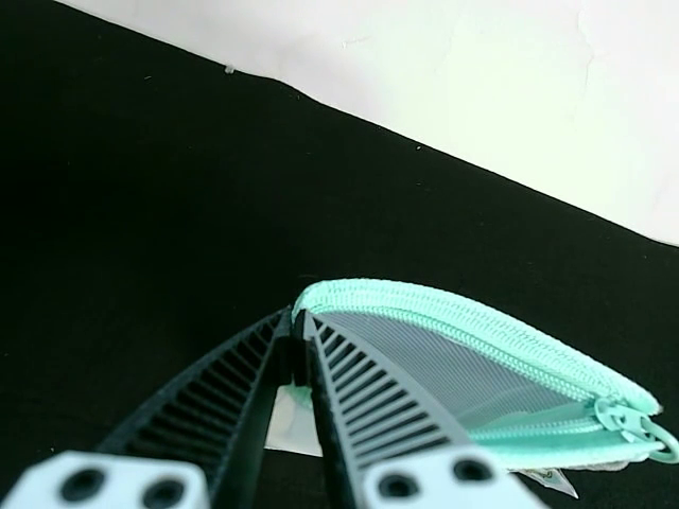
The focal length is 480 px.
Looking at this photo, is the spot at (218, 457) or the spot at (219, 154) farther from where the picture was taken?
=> That's the spot at (219, 154).
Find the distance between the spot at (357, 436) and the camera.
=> Its depth is about 8.8 cm.
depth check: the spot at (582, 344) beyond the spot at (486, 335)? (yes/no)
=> yes
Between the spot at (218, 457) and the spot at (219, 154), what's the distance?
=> Estimated: 17.8 cm.
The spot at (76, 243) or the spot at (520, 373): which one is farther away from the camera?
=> The more distant is the spot at (76, 243).
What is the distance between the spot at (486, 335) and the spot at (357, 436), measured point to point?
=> I'd say 8.7 cm.
